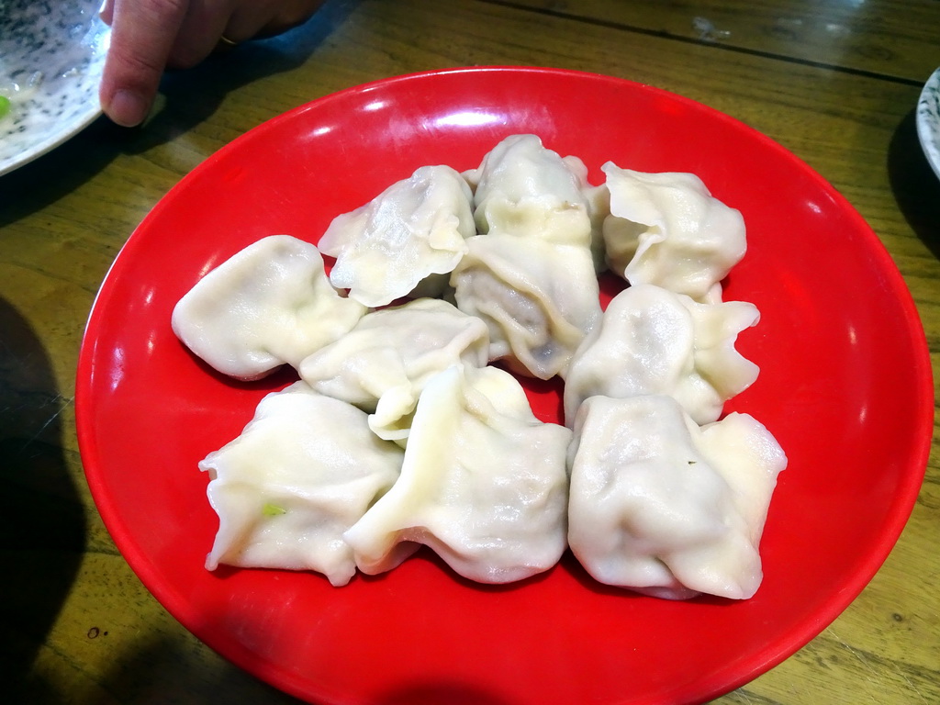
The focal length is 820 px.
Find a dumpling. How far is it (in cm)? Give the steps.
Position in the image: (473, 484)
Edges: (377, 573), (523, 390)
Size in the image = √((523 - 377)² + (573 - 390)²) = 234 px
Real size ≈ 6.0 cm
Depth = focal length · real size / size in the image = 820 · 6.0 / 234 = 21.0 cm
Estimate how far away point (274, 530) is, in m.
0.216
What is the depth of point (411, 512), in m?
0.204
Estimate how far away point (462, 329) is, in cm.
24.0
